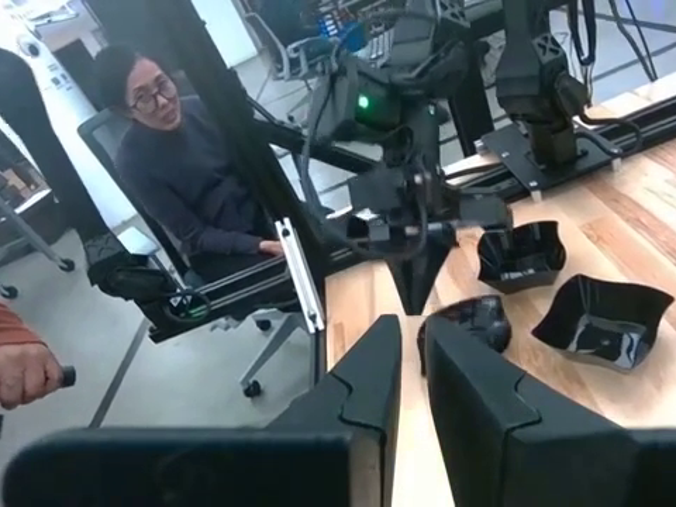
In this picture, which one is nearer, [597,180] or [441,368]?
[441,368]

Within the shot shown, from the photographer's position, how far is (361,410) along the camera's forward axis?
6.2cm

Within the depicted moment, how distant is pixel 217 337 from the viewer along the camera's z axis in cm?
206.6

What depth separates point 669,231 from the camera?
44.6cm

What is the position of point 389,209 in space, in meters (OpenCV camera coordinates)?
(0.044, -0.038, 0.389)

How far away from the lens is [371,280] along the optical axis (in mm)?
619

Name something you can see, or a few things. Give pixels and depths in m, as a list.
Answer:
- seated person (180, 157): 1.253 m

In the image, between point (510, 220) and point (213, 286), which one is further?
point (213, 286)

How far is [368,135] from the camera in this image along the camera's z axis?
404 millimetres

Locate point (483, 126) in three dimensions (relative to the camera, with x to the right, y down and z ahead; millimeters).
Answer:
(305, -266, 937)

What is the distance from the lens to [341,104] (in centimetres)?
38.8

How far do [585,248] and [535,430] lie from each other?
0.494 m

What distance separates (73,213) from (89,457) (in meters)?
0.685

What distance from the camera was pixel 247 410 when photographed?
5.293 ft

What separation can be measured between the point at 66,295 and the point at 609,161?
142.73 inches

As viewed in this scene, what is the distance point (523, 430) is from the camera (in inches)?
2.22

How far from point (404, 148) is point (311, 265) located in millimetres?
278

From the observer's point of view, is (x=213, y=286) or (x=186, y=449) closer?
(x=186, y=449)
